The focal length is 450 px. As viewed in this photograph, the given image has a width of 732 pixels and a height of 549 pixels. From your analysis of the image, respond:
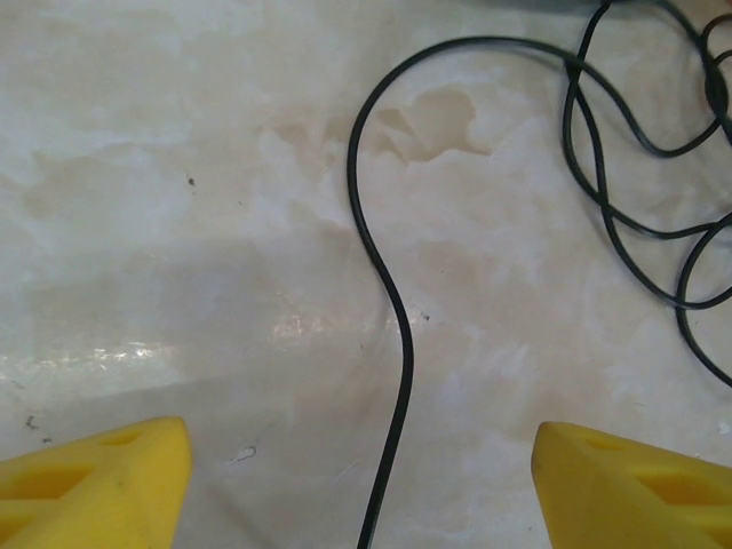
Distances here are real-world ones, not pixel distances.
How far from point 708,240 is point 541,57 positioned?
108 millimetres

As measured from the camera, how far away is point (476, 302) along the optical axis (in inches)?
6.37

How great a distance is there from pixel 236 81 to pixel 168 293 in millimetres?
71

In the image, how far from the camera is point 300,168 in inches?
5.83

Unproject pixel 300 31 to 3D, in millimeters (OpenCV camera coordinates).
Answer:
(-20, -85, 153)

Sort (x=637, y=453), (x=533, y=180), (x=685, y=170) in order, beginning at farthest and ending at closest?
(x=685, y=170) → (x=533, y=180) → (x=637, y=453)

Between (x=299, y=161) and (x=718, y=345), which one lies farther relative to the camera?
(x=718, y=345)

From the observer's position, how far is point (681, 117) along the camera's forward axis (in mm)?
202

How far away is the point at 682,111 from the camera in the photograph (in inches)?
7.98

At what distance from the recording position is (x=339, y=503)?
140 millimetres

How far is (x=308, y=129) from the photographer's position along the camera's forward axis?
0.150m

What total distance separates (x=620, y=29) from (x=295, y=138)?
158 millimetres

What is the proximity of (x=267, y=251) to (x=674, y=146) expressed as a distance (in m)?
0.186

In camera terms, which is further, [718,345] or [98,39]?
[718,345]

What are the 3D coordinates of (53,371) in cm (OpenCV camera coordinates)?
(-8.4, 2.5, 12.2)

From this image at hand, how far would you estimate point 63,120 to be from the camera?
0.424 feet

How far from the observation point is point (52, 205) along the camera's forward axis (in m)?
0.126
